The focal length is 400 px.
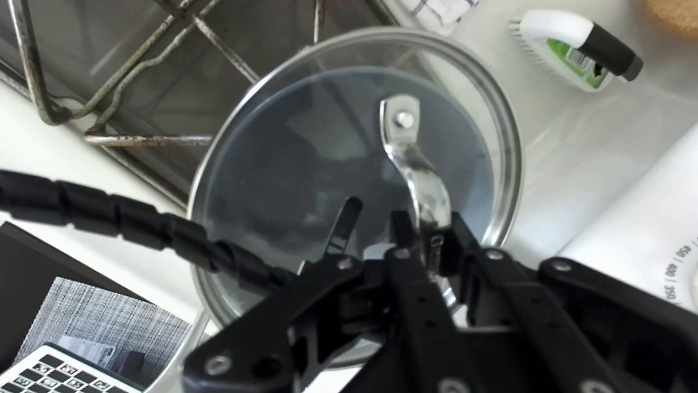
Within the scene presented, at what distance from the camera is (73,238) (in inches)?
11.43

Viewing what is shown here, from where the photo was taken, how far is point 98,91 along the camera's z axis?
0.269 m

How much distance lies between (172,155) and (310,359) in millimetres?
247

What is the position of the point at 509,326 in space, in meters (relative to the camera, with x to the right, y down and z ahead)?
(0.039, 0.031, 0.098)

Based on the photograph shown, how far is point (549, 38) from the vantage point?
0.302m

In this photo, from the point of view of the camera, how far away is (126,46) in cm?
27.7

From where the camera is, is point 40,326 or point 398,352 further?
point 40,326

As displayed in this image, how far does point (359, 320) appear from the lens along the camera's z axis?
122 mm

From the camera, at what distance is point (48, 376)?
44.6 centimetres

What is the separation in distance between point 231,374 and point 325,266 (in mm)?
44

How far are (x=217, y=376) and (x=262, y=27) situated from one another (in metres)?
0.269

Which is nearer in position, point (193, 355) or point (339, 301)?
point (193, 355)

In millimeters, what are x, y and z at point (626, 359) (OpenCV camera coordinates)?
(70, 41, 103)

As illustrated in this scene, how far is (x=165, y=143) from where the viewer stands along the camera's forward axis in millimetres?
261

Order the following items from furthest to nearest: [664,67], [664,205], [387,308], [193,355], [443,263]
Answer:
[664,67], [664,205], [443,263], [387,308], [193,355]

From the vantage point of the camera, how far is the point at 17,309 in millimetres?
473

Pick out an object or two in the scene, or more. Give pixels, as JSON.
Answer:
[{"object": "lid", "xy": [305, 108]}]

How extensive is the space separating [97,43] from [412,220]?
25.3 centimetres
